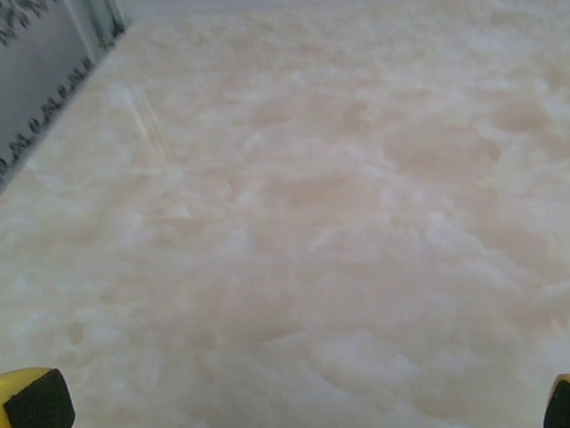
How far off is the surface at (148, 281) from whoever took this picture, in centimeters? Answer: Somewhere near 26.5 centimeters.
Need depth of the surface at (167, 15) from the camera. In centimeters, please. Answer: Maybe 51.5 centimeters.
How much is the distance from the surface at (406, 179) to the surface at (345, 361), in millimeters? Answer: Estimated: 122 millimeters.
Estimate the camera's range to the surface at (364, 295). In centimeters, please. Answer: I'd estimate 23.7 centimeters.
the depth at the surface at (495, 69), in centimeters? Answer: Roughly 35.5 centimeters from the viewpoint.
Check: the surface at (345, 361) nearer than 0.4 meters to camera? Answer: yes
